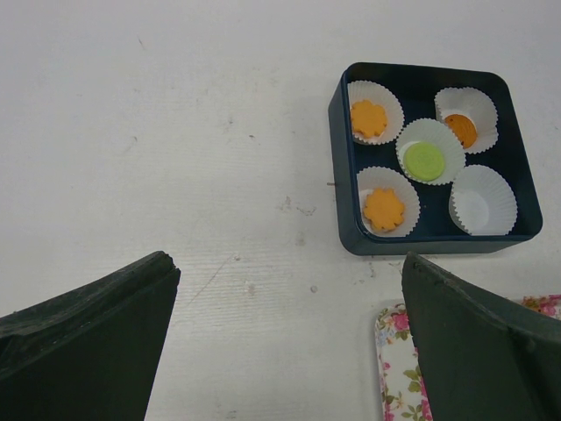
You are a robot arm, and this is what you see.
To place the green round at the dark blue box seen at (415, 82), would a person move it down or up in the picture?
up
Should a helper move the green round left or right, as seen here, to put it in line with the gripper?
left
Relative to the dark blue box seen at (415, 82), is the gripper on the right or the left in this photo?
left
